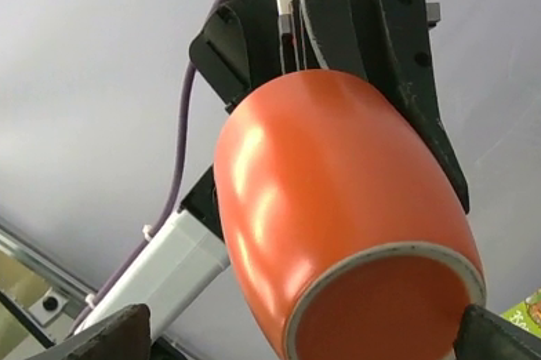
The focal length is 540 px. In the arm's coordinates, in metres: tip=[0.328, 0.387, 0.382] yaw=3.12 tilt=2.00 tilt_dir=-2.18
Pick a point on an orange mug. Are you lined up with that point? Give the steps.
Orange mug: pixel (352, 251)
Going straight down, the gripper lands at: (298, 313)
Error right in the image ~ 0.024 m
Error up in the image ~ -0.016 m, ignoring height (the point only appears above the landing spot because of the viewpoint)
Image right, in the arm's axes = (cos(yaw), sin(yaw)) = (cos(3.12), sin(3.12)) = (-1.000, 0.022)
Image up, in the arm's axes = (-sin(yaw), cos(yaw)) = (-0.022, -1.000)
Move = error right * image right + error up * image up = 0.024 * (-1.000, 0.022) + (-0.016) * (-0.022, -1.000) = (-0.024, 0.017) m
Target = tip + move = (0.328, 0.387) + (-0.024, 0.017) = (0.304, 0.404) m
Distance to move = sqrt((-0.024)**2 + 0.017**2) = 0.029 m
Lined up (within 0.02 m)? 0.029 >= 0.02, so no
